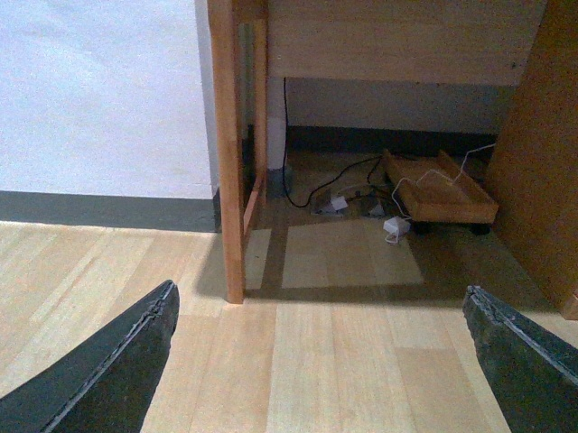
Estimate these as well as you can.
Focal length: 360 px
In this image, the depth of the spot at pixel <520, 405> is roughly 8.0cm.
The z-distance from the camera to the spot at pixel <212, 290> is 84.5cm.
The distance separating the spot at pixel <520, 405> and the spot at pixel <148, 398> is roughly 8.5cm.
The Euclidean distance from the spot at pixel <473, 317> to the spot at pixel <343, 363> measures 63.1cm.
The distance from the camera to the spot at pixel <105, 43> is 85.1cm.
